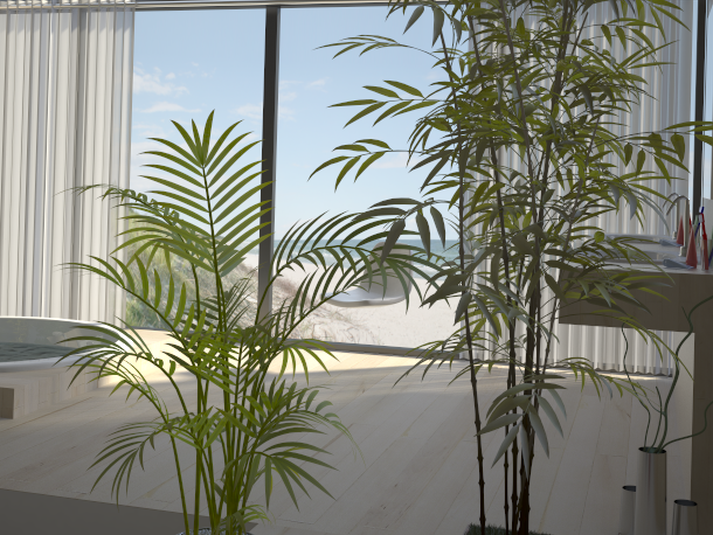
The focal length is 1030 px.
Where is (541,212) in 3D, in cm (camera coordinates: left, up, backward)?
(-39, 12, -217)

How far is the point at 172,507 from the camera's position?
10.7 ft

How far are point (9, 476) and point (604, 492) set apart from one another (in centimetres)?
199

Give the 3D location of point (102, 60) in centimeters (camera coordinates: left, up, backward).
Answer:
(159, 130, -636)

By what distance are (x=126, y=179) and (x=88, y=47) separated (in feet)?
2.83

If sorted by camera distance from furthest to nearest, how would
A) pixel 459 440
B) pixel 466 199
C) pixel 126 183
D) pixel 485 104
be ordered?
pixel 126 183, pixel 466 199, pixel 459 440, pixel 485 104

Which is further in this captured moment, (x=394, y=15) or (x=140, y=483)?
(x=394, y=15)

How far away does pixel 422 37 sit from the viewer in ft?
52.9

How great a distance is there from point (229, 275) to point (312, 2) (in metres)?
10.6

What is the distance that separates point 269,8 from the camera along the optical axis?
6145mm

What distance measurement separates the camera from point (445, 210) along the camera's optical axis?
16306mm

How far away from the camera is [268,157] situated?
6.22 metres

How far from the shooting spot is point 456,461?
3887 millimetres

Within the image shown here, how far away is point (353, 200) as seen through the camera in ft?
53.8

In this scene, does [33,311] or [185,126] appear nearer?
[33,311]

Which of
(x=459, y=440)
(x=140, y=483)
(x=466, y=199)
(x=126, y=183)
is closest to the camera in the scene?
(x=140, y=483)

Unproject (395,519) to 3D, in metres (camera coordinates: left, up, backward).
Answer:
(-0.12, -0.76, -3.23)

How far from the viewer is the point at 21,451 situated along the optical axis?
382 cm

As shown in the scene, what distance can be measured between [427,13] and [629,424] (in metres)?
12.4

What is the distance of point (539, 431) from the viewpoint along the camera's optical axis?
1.94 m

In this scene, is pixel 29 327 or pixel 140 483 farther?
pixel 29 327

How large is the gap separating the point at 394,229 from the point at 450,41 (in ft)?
48.0

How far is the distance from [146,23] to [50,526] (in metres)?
13.2
